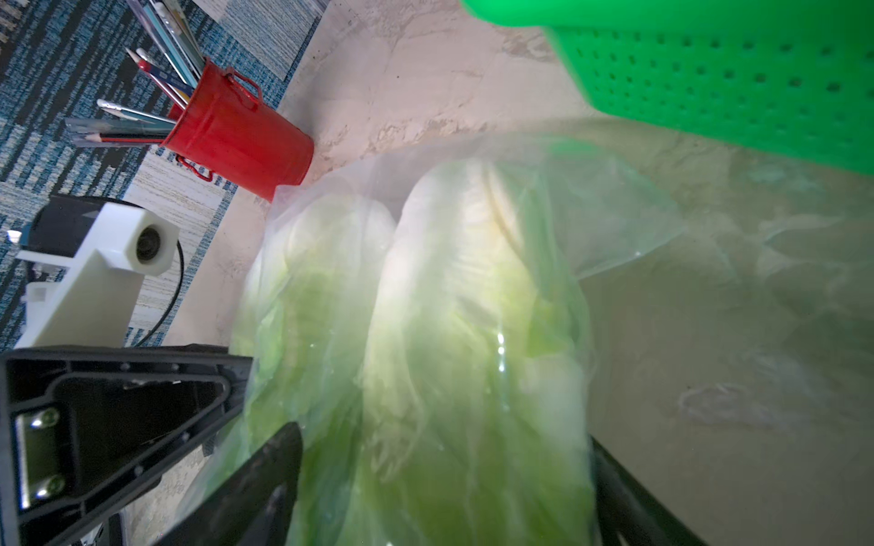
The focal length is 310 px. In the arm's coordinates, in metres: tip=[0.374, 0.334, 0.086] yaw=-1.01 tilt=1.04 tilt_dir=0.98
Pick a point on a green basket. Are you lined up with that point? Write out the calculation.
Green basket: pixel (757, 74)
Going straight down, the gripper lands at: (516, 439)
Gap right in the picture ~ 0.106 m
Gap up in the picture ~ 0.093 m
Picture right, in the arm's axes = (cos(yaw), sin(yaw)) = (cos(-1.01), sin(-1.01)) = (0.532, -0.847)
Picture up, in the arm's axes = (-sin(yaw), cos(yaw)) = (0.847, 0.532)
Move = gap right * picture right + gap up * picture up = 0.106 * (0.532, -0.847) + 0.093 * (0.847, 0.532) = (0.135, -0.040) m
Goal = tip + move = (0.374, 0.334) + (0.135, -0.040) = (0.509, 0.294) m
Length of the move = sqrt(0.135**2 + (-0.040)**2) = 0.141 m
Lined up (within 0.02 m)? 0.141 >= 0.02, so no
